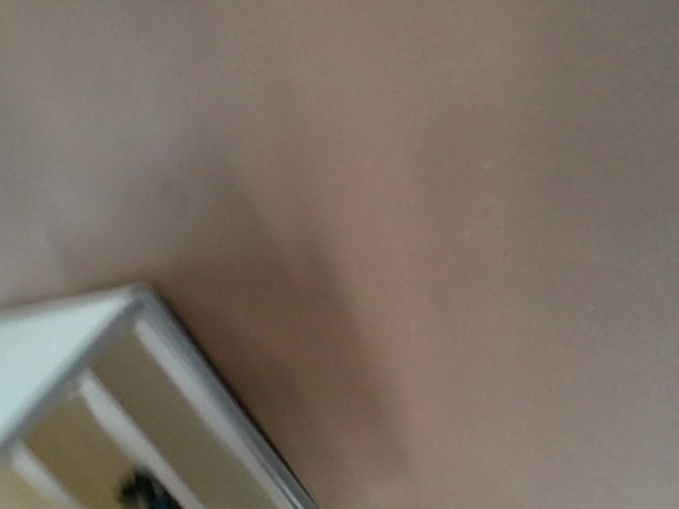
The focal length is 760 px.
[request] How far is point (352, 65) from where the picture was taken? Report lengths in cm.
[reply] 36.2
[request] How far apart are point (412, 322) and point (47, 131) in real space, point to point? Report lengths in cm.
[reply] 28.9
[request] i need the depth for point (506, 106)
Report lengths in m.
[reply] 0.336
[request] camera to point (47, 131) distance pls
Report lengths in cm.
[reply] 52.2
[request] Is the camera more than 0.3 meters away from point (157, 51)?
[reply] yes
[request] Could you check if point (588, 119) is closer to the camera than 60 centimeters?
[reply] yes
